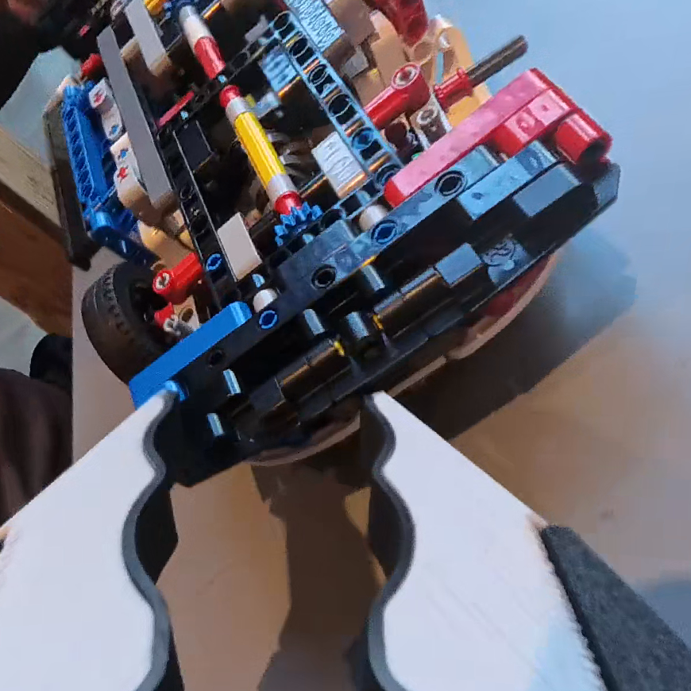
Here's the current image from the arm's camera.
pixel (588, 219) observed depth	15.0 centimetres.
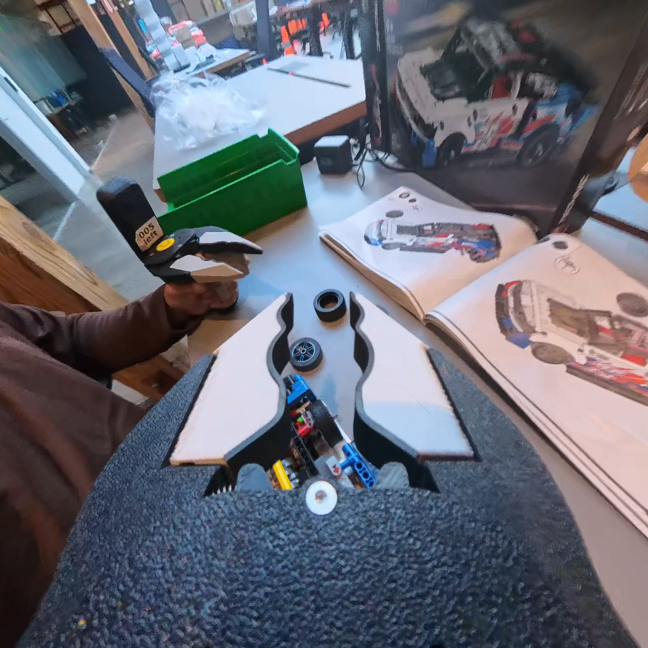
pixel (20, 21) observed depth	403.7 centimetres.
